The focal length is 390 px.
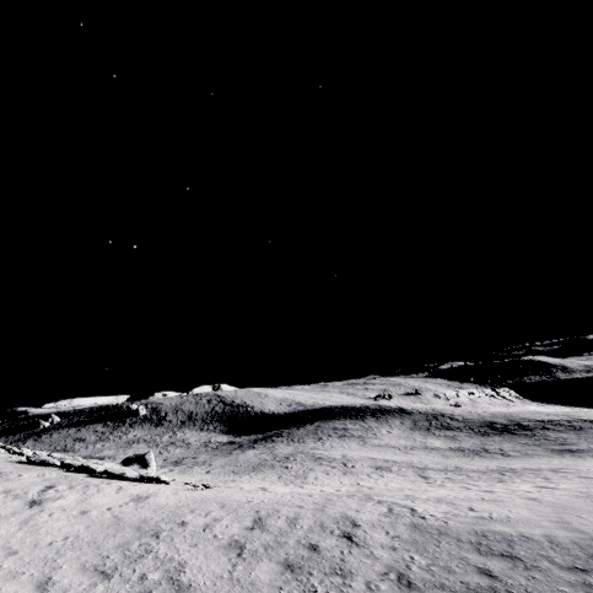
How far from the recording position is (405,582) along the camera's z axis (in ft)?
25.5

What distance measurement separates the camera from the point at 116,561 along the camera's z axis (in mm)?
8704

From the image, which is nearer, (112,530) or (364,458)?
(112,530)

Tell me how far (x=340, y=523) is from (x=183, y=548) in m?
4.54

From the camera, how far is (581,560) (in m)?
8.22

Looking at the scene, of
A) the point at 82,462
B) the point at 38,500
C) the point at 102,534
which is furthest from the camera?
the point at 82,462

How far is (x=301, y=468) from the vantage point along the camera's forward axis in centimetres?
3510

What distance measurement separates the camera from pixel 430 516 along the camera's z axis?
11.8m

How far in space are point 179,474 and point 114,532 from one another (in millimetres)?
29511

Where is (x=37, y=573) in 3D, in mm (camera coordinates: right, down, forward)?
(-5427, 5939, 7976)

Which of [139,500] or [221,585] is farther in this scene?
[139,500]

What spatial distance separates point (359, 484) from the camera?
26571mm

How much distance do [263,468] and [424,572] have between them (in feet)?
102

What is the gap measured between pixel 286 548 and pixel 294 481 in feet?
70.5

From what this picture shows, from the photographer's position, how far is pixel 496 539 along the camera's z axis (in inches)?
375

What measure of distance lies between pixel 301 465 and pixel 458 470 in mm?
14287

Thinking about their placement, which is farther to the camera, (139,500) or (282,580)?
(139,500)

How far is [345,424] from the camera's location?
7032 centimetres

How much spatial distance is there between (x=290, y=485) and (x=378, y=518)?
18.5 metres

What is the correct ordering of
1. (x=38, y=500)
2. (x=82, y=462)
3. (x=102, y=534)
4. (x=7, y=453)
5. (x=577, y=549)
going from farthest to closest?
(x=7, y=453) > (x=82, y=462) > (x=38, y=500) > (x=102, y=534) > (x=577, y=549)

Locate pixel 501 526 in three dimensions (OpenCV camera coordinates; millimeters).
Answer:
(5976, 6798, 10490)

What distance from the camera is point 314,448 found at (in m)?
49.4

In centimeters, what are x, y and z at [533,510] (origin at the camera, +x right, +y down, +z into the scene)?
(811, 744, 1233)
